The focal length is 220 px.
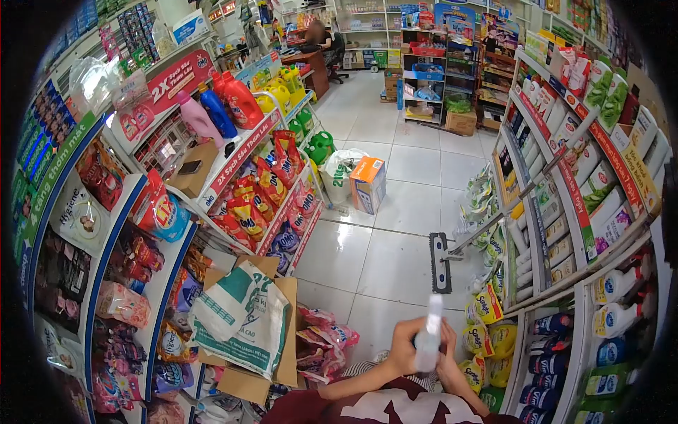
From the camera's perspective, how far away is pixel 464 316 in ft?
3.719

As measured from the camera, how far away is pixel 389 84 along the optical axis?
103.68 inches

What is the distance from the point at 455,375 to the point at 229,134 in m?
1.290

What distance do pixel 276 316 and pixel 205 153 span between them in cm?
79.6

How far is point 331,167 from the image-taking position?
1.700 m

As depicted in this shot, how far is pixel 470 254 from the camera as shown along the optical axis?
4.665 feet

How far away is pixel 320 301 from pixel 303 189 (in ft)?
2.555

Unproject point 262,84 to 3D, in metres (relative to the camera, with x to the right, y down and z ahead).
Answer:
(-0.595, -0.912, 1.273)

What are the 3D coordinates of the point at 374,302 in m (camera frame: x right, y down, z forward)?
(0.182, 0.579, 1.325)

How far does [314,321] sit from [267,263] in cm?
47.3

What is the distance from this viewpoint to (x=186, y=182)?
0.764 m

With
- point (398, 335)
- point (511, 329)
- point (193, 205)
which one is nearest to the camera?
point (398, 335)

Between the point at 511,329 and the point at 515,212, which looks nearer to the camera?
the point at 511,329

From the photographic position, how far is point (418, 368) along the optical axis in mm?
197

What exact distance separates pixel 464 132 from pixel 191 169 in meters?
2.455

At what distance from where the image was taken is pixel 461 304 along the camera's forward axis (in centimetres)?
118.6

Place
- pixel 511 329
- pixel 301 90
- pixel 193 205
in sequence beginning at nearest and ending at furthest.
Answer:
pixel 193 205
pixel 511 329
pixel 301 90

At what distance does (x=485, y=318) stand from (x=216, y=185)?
150.9 centimetres

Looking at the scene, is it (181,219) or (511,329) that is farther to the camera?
(511,329)

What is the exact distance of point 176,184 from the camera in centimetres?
79.6

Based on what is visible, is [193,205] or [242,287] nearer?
[193,205]

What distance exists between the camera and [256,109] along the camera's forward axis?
2.964ft

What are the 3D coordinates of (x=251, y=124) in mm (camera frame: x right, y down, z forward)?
(-471, -435, 943)
